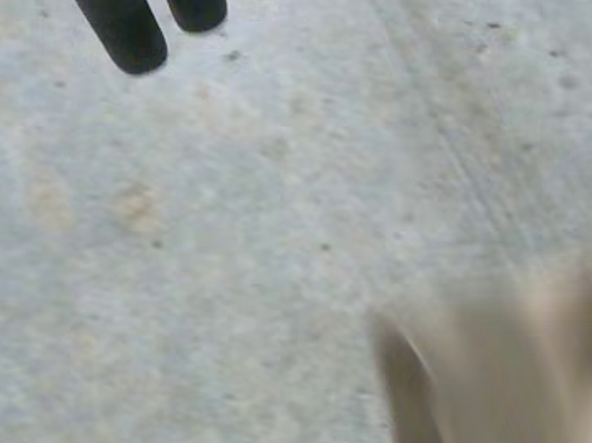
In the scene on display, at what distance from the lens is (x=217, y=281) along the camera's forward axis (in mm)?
486

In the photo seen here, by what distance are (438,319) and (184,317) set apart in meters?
0.186

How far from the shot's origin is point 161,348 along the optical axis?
476mm

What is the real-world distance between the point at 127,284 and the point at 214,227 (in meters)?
0.074

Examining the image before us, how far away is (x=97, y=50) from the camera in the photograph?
52.7 cm

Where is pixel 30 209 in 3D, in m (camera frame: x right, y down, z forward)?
(-0.192, -0.009, 0.500)

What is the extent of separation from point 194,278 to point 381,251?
14.0 cm

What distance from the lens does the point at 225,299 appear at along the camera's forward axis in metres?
0.483

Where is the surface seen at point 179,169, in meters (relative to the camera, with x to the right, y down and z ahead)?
(-0.086, -0.039, 0.505)

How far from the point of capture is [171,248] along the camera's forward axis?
0.492 m

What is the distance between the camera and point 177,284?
19.13 inches

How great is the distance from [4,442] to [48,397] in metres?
0.038

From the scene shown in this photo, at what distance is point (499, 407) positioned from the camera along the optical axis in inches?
17.96

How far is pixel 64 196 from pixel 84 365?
0.408ft

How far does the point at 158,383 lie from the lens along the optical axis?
1.547 ft

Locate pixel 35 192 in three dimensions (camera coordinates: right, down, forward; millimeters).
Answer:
(-189, -21, 502)

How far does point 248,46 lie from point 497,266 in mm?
265

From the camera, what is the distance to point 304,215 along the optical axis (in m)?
0.496
